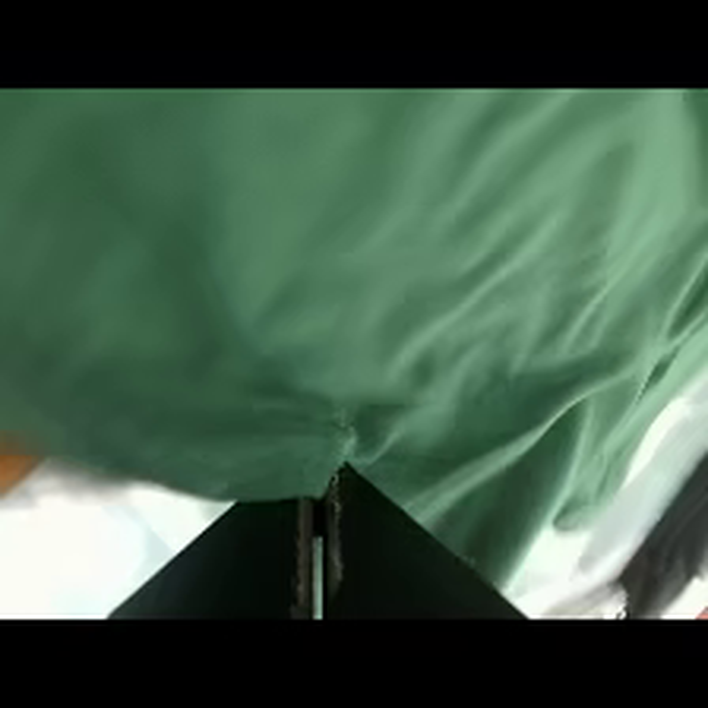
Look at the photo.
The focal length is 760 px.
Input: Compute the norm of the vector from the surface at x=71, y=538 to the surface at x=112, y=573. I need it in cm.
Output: 1.6 cm
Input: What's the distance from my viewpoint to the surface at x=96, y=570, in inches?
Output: 5.9 in
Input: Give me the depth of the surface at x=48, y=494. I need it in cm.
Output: 13.3 cm
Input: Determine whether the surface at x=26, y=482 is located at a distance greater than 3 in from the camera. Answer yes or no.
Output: yes
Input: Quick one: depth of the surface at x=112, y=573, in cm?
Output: 15.4 cm
